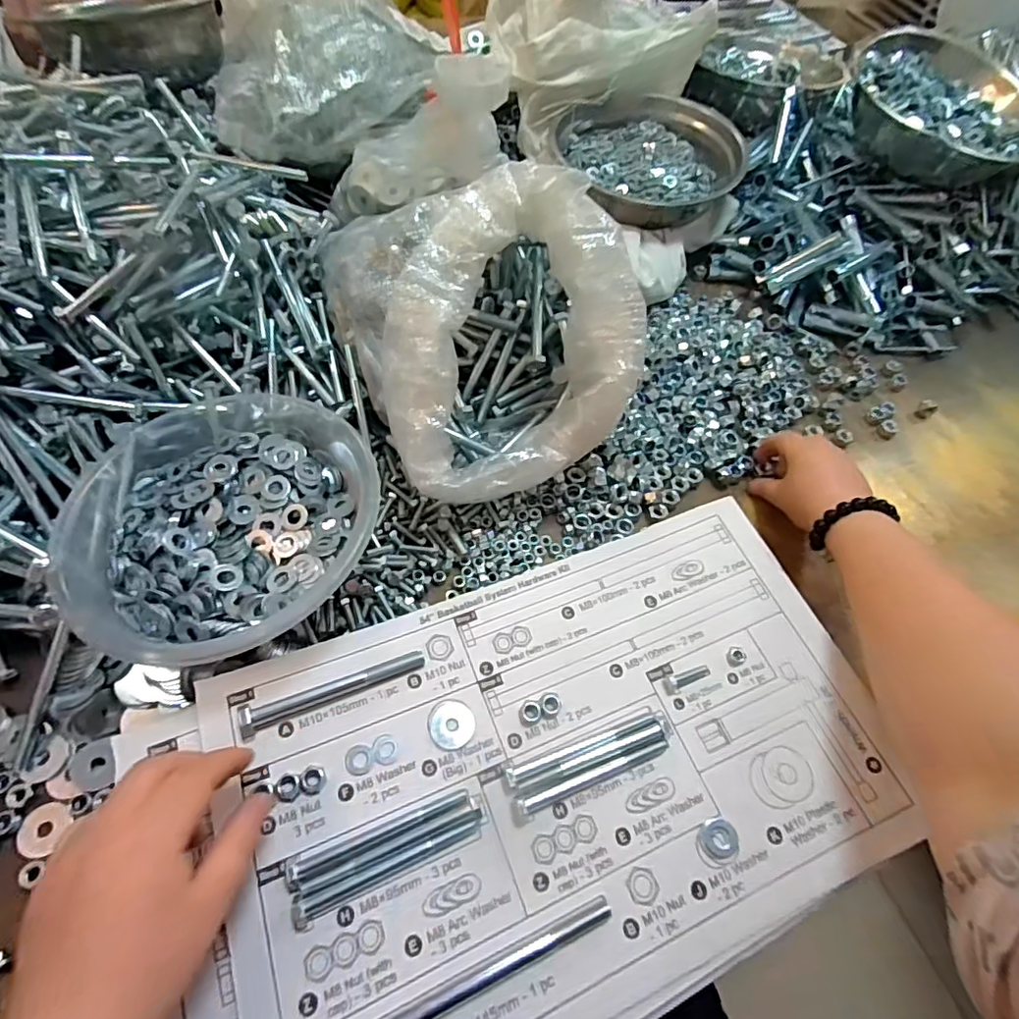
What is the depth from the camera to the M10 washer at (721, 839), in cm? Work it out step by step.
Edge pixels: (718, 817), (718, 861)
True size across the view ≈ 2.5 cm
Size in pixels = 861 - 817 = 44 px
Focal length ≈ 550 px
Depth = focal length * true size / size in pixels = 550 * 2.5 / 44 = 31.2 cm
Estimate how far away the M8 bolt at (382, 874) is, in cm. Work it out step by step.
Edge pixels: (292, 920), (480, 817)
True size across the view ≈ 11.5 cm
Size in pixels = sqrt((480 - 292)^2 + (920 - 817)^2) = 214 px
Depth = focal length * true size / size in pixels = 550 * 11.5 / 214 = 29.6 cm
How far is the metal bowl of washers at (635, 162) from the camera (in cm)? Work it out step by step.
Edge pixels: (562, 160), (748, 160)
True size across the view ≈ 21.3 cm
Size in pixels = 748 - 562 = 186 px
Depth = focal length * true size / size in pixels = 550 * 21.3 / 186 = 63.0 cm
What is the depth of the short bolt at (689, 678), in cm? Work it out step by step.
Edge pixels: (665, 689), (706, 666)
True size across the view ≈ 3.1 cm
Size in pixels = sqrt((706 - 665)^2 + (689 - 666)^2) = 47 px
Depth = focal length * true size / size in pixels = 550 * 3.1 / 47 = 36.3 cm
